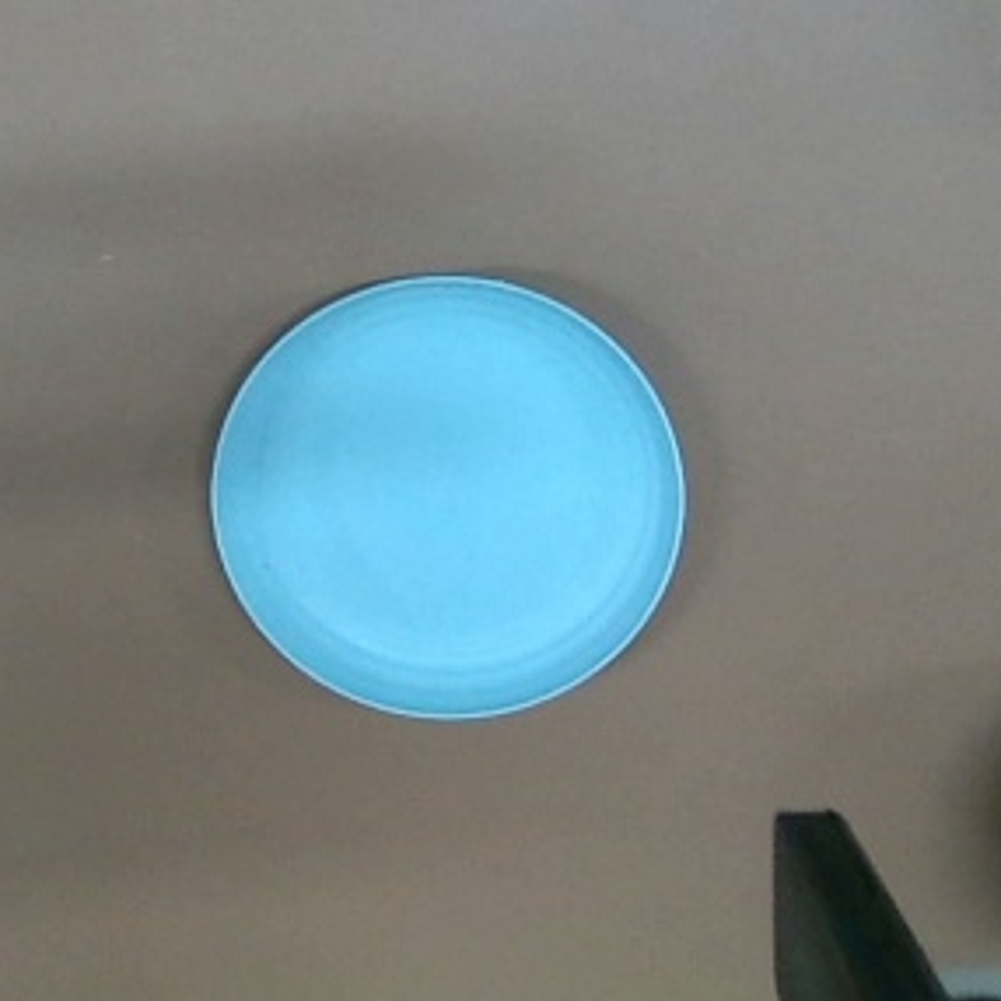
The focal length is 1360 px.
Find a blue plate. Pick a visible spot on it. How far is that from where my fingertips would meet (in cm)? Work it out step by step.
Where the fingertips would meet: at (381, 834), depth ≈ 16.4 cm
Blue plate: at (449, 498), depth ≈ 59.3 cm
Ahead = object depth - fingertip depth = 59.3 - 16.4 = 42.9 cm
Right of the fingertips ≈ 0.2 cm
Down from the fingertips ≈ 0.9 cm
Total distance = sqrt(ahead^2 + right^2 + down^2) = sqrt(42.9^2 + 0.2^2 + 0.9^2) = 42.9 cm
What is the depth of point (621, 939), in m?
0.652
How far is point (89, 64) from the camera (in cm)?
55.4
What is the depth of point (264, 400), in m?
0.577
